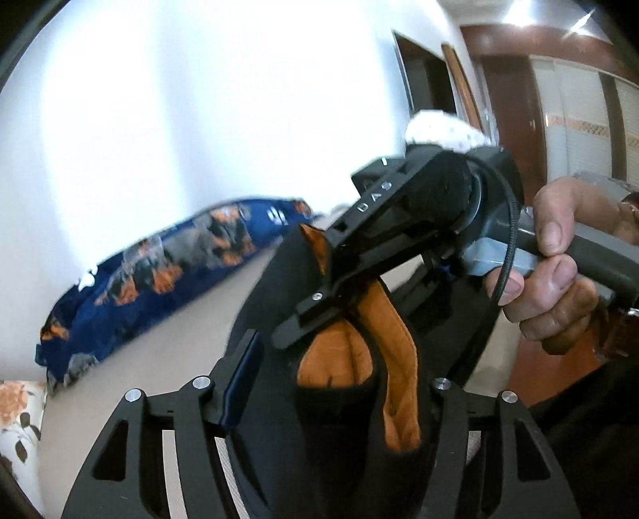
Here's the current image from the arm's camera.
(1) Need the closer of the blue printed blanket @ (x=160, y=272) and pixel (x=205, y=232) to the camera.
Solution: blue printed blanket @ (x=160, y=272)
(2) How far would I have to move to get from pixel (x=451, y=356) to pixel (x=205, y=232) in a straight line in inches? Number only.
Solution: 21.4
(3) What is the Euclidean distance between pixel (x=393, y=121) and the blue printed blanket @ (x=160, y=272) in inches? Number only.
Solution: 51.6
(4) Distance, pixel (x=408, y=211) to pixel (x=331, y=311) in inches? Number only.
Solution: 2.5
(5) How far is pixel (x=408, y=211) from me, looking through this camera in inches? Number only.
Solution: 4.3
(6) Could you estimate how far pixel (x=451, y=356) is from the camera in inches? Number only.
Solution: 9.1
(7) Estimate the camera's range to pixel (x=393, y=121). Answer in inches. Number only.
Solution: 44.6
